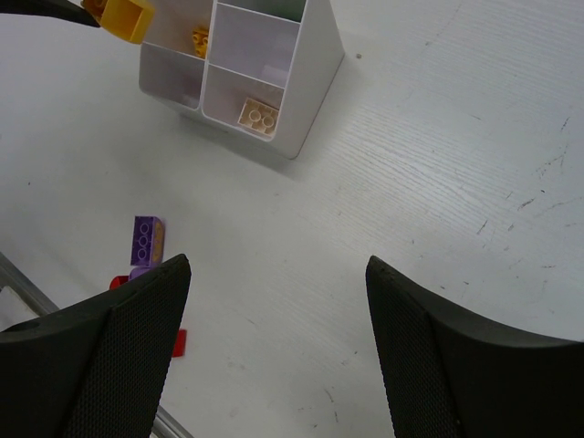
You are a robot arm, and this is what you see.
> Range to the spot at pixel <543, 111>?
Around 336 millimetres
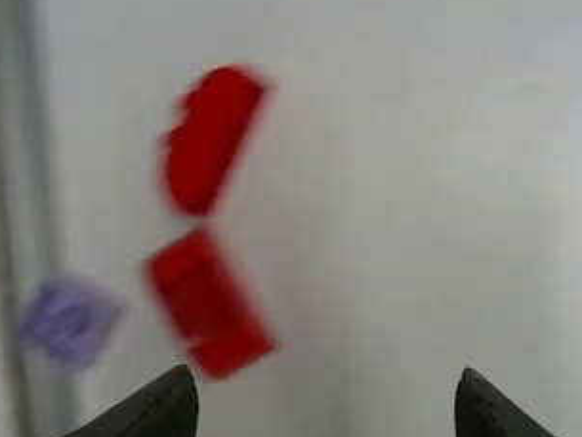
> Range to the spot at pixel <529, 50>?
Around 304 millimetres
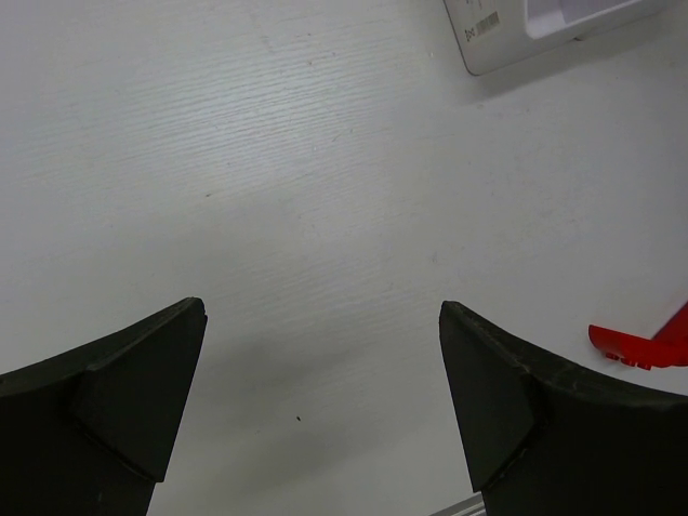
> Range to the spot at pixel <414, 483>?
Around 339 millimetres
